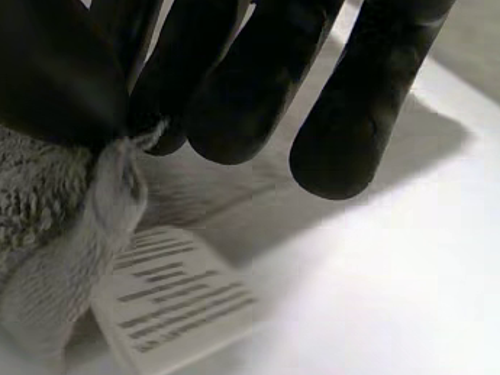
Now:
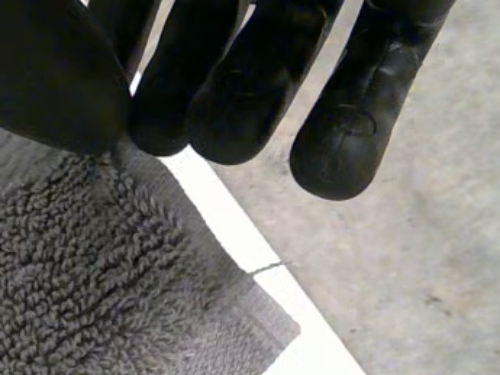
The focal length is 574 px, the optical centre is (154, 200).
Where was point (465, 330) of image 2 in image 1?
out of view
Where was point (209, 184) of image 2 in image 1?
[465, 88]
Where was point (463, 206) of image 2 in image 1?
out of view
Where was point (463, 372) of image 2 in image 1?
out of view
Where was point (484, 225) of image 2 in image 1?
out of view
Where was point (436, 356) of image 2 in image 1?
out of view
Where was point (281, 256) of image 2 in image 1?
out of view
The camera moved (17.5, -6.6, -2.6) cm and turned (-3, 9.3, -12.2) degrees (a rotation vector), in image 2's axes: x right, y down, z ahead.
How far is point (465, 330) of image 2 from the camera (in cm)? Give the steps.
Same point in image 1: out of view, so can't triangulate
Depth ≈ 55.8 cm
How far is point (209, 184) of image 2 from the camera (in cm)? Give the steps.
Same point in image 1: (465, 88)
Lens distortion: small
Without the rotation = (465, 88) rotated by (3, -9.3, 12.2) degrees = (374, 121)
Shift in x = 374 - 209 = 165 px
Pixels from centre = 374 - 154 = 220 px
Depth = (focal length * move right - pixels from centre * move ahead) / shift = (574 * 17.5 - 220 * (-2.6)) / 165 = (10045 - (-572)) / 165 = 10617 / 165 = 64.3 cm
